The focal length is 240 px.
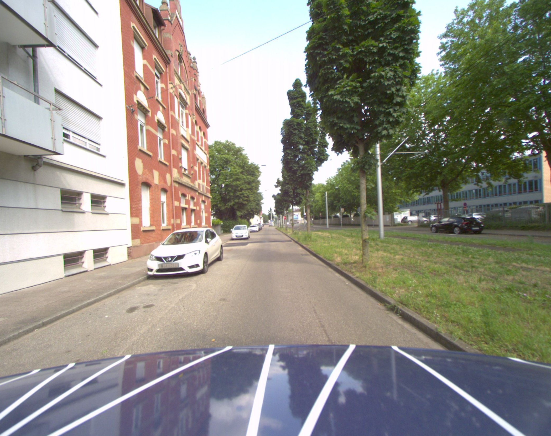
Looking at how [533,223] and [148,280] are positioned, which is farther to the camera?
[533,223]

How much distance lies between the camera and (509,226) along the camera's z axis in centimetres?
1968

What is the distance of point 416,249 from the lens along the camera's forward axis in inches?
433

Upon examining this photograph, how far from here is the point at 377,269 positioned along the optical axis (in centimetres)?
669

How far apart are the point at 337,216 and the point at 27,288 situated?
72716 millimetres

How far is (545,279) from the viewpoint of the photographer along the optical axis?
5.58 m

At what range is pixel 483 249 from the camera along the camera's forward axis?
1050 cm

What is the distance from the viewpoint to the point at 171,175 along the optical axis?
16162 millimetres

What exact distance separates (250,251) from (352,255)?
6092mm

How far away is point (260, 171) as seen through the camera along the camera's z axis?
4590 cm

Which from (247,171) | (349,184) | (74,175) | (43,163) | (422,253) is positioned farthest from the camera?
(247,171)

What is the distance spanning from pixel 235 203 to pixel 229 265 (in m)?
33.4

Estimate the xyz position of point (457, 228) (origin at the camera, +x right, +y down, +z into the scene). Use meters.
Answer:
(14.48, 0.86, 19.27)

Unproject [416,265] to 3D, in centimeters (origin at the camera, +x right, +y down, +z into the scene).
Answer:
(440, 150, 749)

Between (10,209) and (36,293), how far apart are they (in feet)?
7.42

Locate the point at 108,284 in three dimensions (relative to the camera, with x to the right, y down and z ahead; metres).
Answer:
(-5.02, 1.99, 7.05)

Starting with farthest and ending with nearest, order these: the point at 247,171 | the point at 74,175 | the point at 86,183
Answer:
the point at 247,171
the point at 86,183
the point at 74,175

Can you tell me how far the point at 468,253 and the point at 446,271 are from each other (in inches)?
153

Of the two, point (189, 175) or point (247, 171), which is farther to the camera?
point (247, 171)

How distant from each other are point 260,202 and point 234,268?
62.8 metres

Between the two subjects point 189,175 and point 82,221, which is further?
point 189,175

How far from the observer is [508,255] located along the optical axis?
8.38 metres

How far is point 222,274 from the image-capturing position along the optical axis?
8056 mm
